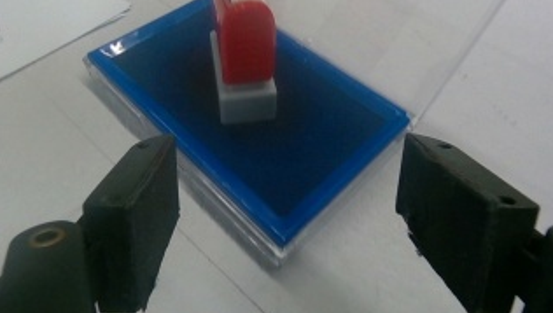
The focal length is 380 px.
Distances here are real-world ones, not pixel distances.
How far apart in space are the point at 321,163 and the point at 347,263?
0.129 ft

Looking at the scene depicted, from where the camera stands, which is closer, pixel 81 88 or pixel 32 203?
pixel 32 203

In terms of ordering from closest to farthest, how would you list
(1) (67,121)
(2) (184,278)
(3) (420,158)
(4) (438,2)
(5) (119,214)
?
1. (5) (119,214)
2. (3) (420,158)
3. (2) (184,278)
4. (1) (67,121)
5. (4) (438,2)

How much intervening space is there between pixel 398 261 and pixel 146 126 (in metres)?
0.12

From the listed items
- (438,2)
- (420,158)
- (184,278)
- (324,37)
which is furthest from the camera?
(438,2)

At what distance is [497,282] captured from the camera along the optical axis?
0.247 ft

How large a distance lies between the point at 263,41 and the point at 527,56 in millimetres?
174

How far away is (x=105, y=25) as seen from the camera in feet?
0.70

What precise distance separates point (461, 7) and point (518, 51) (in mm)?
46

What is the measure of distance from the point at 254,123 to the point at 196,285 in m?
0.07

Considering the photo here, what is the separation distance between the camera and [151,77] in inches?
6.81

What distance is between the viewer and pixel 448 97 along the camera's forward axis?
7.89 inches

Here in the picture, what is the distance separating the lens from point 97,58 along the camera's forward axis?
176mm

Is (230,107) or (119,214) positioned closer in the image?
(119,214)

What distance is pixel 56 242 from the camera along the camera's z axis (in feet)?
0.21

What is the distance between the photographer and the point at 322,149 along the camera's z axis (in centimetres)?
15.7

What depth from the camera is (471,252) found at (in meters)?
0.08

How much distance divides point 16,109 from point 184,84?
0.09 m

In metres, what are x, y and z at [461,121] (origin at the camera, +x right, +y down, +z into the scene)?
(0.091, -0.017, 0.192)

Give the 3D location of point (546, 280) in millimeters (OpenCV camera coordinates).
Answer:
(46, 21, 68)

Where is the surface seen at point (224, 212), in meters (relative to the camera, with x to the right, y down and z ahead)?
(-0.021, 0.022, 0.153)

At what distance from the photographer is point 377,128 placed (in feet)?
0.54

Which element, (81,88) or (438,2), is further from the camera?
(438,2)
